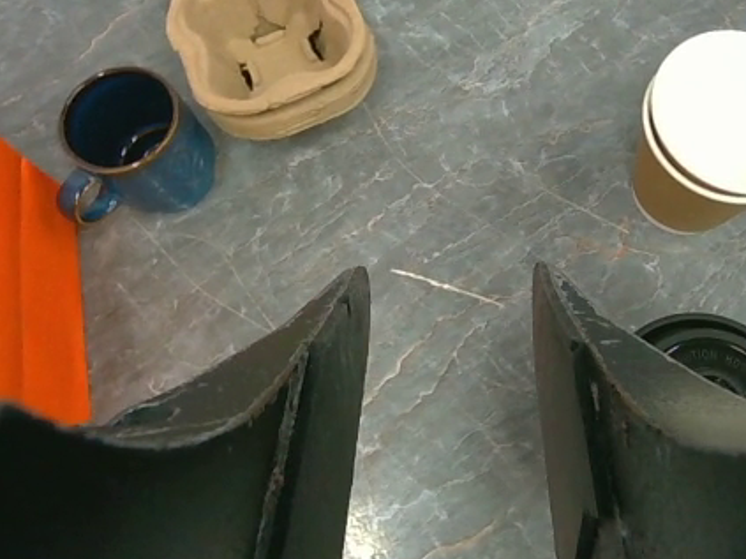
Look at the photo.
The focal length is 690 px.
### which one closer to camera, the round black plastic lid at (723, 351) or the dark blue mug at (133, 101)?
That's the round black plastic lid.

